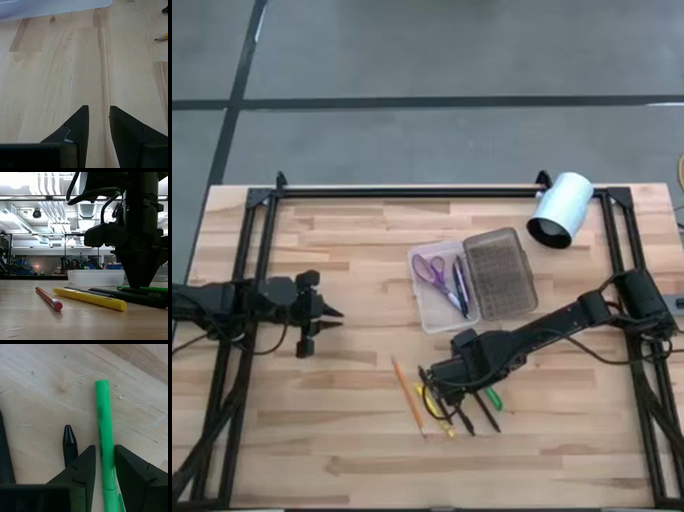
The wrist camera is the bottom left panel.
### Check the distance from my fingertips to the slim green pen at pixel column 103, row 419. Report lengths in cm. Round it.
3

